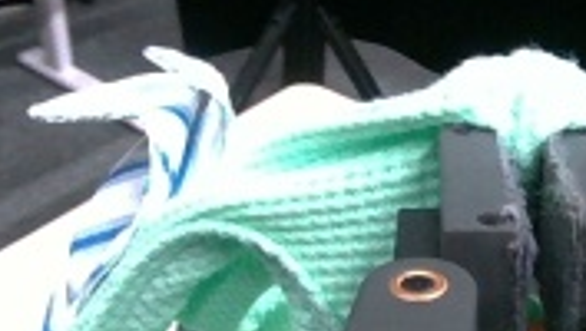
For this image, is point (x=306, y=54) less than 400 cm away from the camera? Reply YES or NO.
YES.
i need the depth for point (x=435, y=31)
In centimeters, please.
Its depth is about 163.7 cm.
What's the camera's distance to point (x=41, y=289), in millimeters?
About 525 mm.
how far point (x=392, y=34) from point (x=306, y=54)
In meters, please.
That's roughly 0.217 m.
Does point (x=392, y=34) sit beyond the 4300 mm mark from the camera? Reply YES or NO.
NO.
